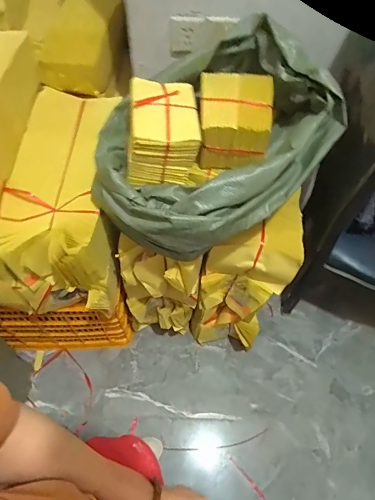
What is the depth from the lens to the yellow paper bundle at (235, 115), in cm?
75.3
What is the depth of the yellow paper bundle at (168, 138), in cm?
70.3
